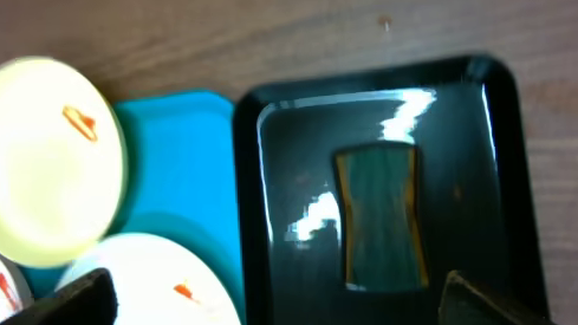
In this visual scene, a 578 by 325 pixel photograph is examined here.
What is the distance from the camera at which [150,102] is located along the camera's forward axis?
0.324 m

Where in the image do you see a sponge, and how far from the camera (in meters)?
[382,219], 0.281 meters

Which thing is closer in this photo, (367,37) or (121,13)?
(367,37)

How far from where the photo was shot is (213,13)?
33.5 centimetres

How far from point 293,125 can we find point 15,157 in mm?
276

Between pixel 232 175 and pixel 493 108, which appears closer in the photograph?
pixel 493 108

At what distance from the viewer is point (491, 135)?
0.268m

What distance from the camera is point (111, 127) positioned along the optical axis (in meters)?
0.315

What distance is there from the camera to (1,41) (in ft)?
1.296

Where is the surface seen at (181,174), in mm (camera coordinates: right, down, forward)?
(-92, 10, 327)

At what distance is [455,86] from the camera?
0.276 metres

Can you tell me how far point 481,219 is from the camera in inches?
10.50

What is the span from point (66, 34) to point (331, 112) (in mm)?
284

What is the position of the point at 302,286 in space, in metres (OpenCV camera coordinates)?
(0.010, 0.094, 0.293)

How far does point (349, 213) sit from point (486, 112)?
0.119 m

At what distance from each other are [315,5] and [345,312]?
24.2 cm

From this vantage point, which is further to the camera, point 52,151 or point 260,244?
point 52,151

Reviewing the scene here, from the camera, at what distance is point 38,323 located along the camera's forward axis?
2.60 inches
